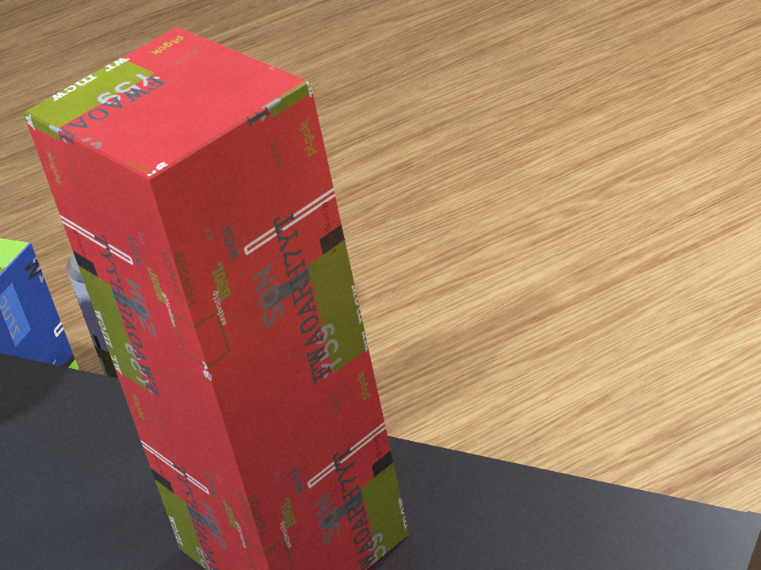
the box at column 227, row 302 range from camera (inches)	19.7
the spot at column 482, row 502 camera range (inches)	25.0
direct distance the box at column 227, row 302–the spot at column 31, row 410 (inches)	10.4
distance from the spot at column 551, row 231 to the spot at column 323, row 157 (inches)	26.7
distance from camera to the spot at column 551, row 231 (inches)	46.0
